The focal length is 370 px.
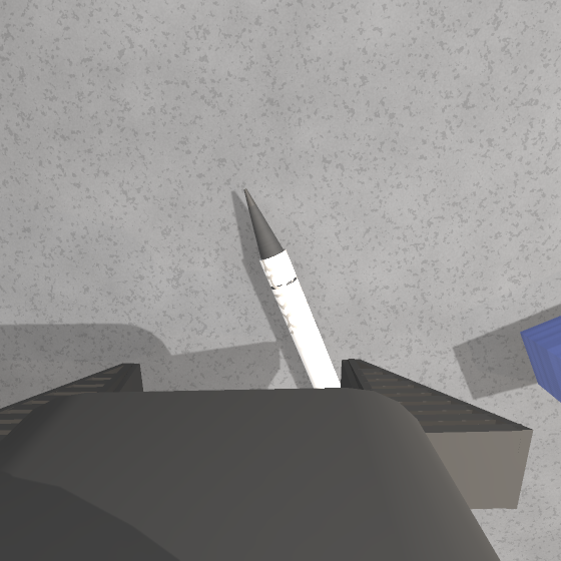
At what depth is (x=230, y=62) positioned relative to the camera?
14.2 cm

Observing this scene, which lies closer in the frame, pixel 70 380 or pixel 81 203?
pixel 81 203

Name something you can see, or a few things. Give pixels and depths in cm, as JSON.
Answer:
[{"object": "marker", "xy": [292, 302], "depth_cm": 15.3}]

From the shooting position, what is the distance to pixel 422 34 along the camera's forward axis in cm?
13.8

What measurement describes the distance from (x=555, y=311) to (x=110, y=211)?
199mm

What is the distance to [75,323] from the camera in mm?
172

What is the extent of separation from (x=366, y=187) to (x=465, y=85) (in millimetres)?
52

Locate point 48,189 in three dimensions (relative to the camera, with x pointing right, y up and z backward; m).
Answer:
(-0.098, 0.038, -0.157)

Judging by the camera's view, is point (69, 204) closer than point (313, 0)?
No

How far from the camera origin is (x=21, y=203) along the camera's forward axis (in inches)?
6.25

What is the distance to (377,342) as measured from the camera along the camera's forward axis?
6.68 inches

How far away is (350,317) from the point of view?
6.57 inches

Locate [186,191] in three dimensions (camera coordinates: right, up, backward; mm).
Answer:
(-39, 37, -155)

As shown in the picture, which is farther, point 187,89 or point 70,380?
point 70,380

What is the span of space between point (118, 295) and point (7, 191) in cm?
6.3

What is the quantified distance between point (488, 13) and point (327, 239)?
101 millimetres

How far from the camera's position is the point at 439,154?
0.148 metres

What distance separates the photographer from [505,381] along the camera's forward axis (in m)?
0.172
